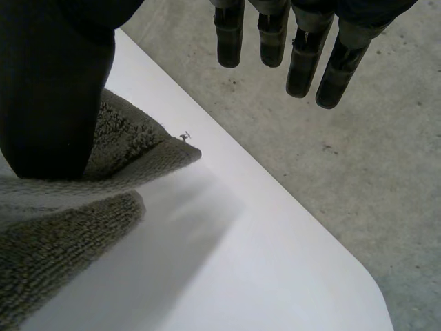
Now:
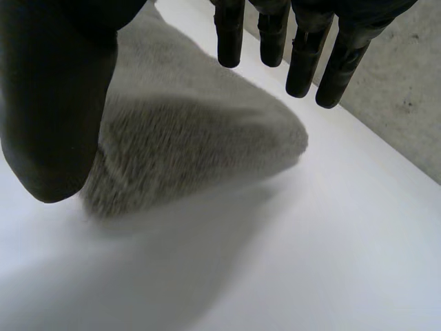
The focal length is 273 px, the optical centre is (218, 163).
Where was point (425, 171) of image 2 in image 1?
[248, 150]
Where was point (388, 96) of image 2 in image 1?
[216, 73]
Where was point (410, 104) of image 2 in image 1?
[234, 82]
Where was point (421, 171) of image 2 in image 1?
[245, 150]
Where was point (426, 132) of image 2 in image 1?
[248, 111]
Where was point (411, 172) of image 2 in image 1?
[233, 151]
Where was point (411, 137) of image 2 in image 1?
[237, 116]
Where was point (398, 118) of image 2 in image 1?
[225, 97]
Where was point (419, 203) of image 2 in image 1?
[229, 181]
